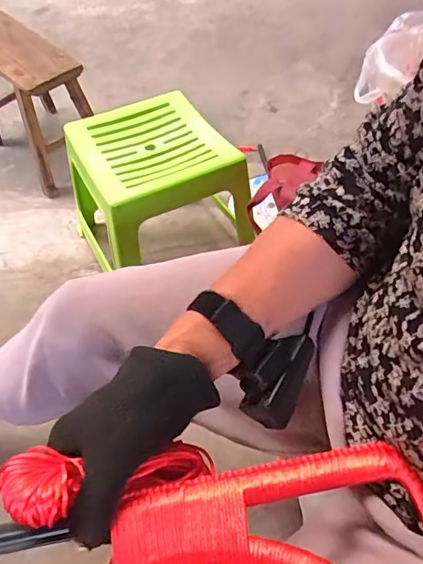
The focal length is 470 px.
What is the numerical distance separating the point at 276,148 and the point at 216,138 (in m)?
0.455

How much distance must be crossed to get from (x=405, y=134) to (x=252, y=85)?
1179 mm

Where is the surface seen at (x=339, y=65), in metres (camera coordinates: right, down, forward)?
(0.364, -0.622, 1.416)

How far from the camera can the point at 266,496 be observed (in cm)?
29.3

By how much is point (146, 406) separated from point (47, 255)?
824mm

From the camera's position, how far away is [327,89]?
1.371 metres

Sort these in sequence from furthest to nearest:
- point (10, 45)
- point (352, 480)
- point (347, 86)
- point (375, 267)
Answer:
point (347, 86)
point (10, 45)
point (375, 267)
point (352, 480)

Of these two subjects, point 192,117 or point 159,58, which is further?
point 159,58

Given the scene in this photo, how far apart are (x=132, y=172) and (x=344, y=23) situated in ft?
3.616

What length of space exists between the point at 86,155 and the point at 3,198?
1.525 feet

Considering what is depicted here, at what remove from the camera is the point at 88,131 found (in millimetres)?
869

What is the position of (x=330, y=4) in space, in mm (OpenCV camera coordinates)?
(383, -904, 1611)

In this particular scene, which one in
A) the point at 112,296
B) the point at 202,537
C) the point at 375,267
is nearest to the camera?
the point at 202,537

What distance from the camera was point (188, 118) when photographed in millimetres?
896

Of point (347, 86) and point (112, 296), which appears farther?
point (347, 86)

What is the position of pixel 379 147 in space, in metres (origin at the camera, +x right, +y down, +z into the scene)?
(0.115, -0.092, 0.338)

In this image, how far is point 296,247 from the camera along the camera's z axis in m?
0.349

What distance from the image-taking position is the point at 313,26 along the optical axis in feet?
5.041

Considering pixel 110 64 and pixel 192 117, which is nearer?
pixel 192 117

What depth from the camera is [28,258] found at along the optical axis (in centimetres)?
104.1

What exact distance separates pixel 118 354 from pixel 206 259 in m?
0.141

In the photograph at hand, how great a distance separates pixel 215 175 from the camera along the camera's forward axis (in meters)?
0.795

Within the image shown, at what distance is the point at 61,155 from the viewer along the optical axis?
3.877 feet
